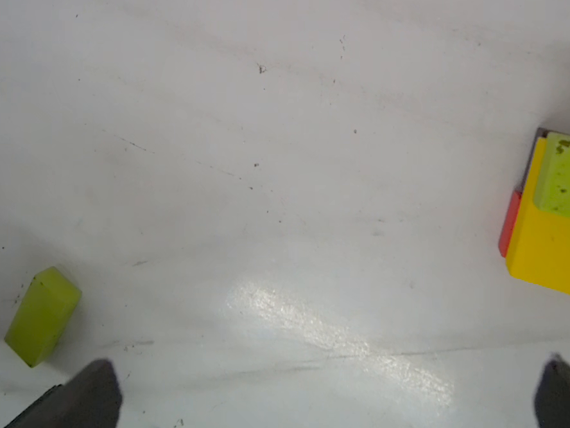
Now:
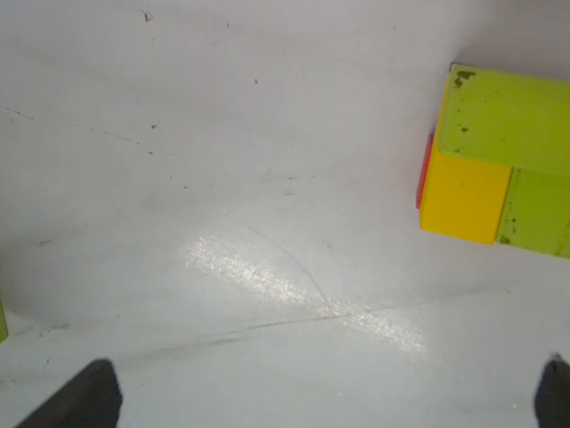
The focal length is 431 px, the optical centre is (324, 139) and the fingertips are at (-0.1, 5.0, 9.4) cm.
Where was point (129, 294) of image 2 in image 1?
[215, 316]
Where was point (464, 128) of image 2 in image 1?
[562, 189]
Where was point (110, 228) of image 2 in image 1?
[205, 253]
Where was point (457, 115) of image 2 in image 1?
[557, 177]
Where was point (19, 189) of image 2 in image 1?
[124, 213]
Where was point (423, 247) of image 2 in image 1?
[504, 293]
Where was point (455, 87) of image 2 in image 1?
[556, 153]
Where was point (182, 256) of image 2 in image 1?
[271, 285]
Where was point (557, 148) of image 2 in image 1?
out of view
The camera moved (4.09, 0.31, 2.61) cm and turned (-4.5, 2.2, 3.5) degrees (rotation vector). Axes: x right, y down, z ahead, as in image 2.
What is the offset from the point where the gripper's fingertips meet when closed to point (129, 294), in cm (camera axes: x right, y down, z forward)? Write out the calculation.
In image 1: (215, 316)
Lens distortion: small
Corrected for the turn = (215, 316) rotated by (4.5, -2.2, -3.5) degrees = (211, 286)
Parallax in x = 211 - 129 = 82 px
Pixels from centre = 211 - 324 = -113 px
Depth = (focal length · move right - pixels from centre · move ahead) / parallax = (431 · 4.09 - (-113) · 2.61) / 82 = (1762.79 - (-294.93)) / 82 = 2057.72 / 82 = 25.1 cm
Right of the camera ≈ -11.4 cm
Down from the camera ≈ 8.4 cm
From the fingertips = (right, down, depth) - fingertips = (-11.4, 8.4, 25.1) - (-0.1, 5.0, 9.4) = (-11.3, 3.4, 15.7) cm
Would the fingertips close on that exact spot? no
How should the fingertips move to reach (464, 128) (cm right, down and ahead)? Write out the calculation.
In image 1: (562, 189)
Lens distortion: small
Corrected for the turn = (562, 189) rotated by (4.5, -2.2, -3.5) degrees = (541, 141)
Parallax in x = 541 - 464 = 77 px
Pixels from centre = 541 - 324 = 217 px
Depth = (focal length · move right - pixels from centre · move ahead) / parallax = (431 · 4.09 - 217 · 2.61) / 77 = (1762.79 - 566.37) / 77 = 1196.42 / 77 = 15.5 cm
Right of the camera = (x - centre x) · depth / focal length = (464 - 324) · 15.5 / 431 = 5.0 cm
Down from the camera = (y - centre y) · depth / focal length = (128 - 139) · 15.5 / 431 = -0.4 cm
From the fingertips = (right, down, depth) - fingertips = (5.0, -0.4, 15.5) - (-0.1, 5.0, 9.4) = (5.1, -5.4, 6.1) cm
Would the fingertips close on that exact spot? no
